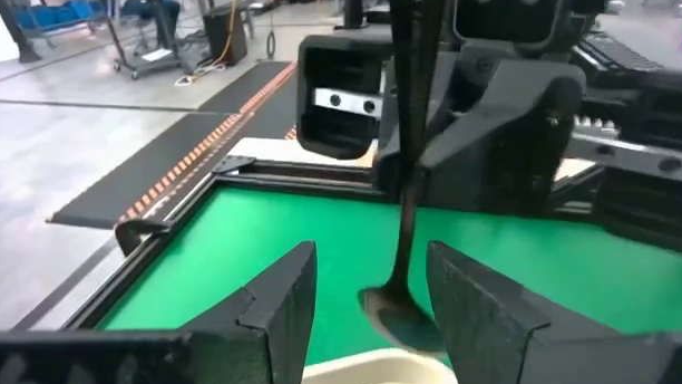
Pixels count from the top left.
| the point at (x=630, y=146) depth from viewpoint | 0.143 m |
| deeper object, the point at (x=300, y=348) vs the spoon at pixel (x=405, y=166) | The spoon at pixel (x=405, y=166) |
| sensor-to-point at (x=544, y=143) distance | 0.139 m |
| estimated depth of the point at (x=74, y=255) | 1.654 m |
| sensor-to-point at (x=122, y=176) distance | 2.170 m |
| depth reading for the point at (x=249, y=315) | 0.062 m |
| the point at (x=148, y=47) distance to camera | 4.067 m |
